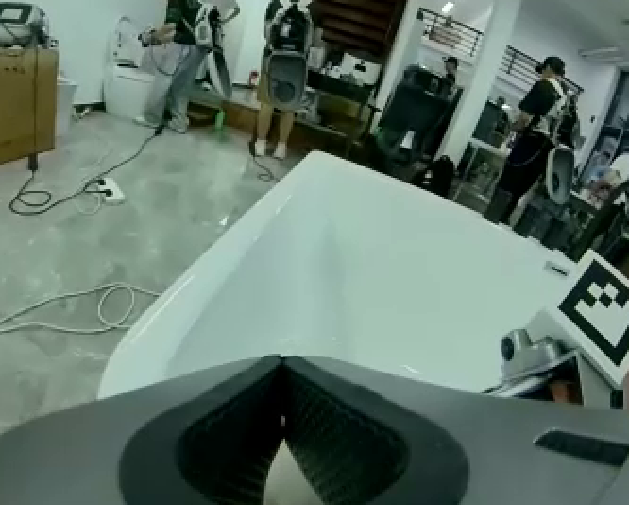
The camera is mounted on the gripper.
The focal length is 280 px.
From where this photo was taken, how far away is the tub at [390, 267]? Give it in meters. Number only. 0.72
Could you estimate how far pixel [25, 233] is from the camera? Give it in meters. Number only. 0.77
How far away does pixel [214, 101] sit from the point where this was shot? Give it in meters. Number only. 2.85
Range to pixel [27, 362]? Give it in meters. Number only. 0.49
